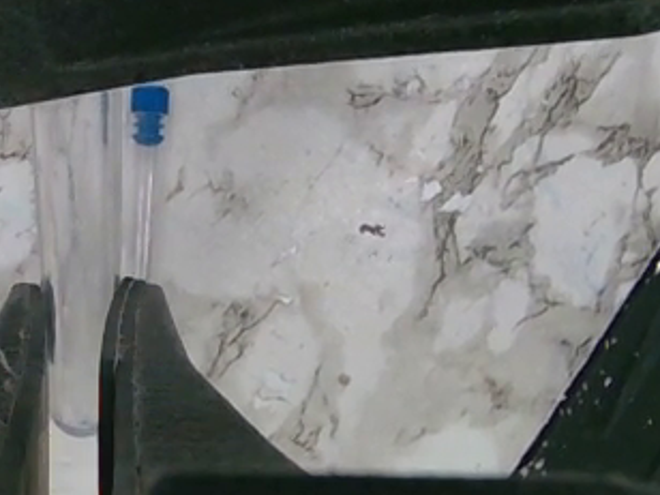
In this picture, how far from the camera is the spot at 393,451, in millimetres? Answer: About 340 mm
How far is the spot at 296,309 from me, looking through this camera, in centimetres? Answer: About 32.8 cm
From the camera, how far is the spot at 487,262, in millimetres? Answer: About 353 mm
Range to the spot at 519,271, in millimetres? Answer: About 357 mm
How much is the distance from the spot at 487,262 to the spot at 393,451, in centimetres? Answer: About 7.5 cm
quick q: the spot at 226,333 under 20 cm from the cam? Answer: No
